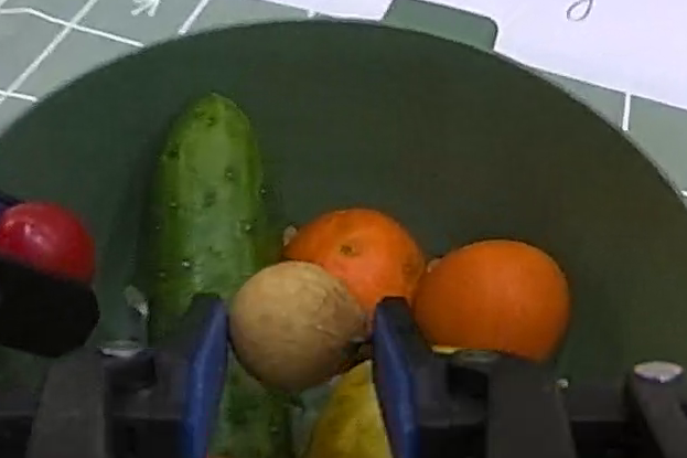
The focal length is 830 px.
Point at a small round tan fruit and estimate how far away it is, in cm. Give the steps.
Location: (299, 325)
Endpoints: (248, 372), (340, 280)
Span in the image = √((340 - 248)² + (372 - 280)²) = 130 px
Real span ≈ 2.4 cm
Distance from the camera = focal length · real span / span in the image = 830 · 2.4 / 130 = 15.3 cm
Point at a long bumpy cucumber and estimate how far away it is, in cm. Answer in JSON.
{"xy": [213, 235], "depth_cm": 21.0}
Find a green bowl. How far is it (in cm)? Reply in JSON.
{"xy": [433, 130], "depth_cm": 23.9}
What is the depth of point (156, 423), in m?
0.096
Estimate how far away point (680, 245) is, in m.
0.189
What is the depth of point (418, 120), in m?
0.239
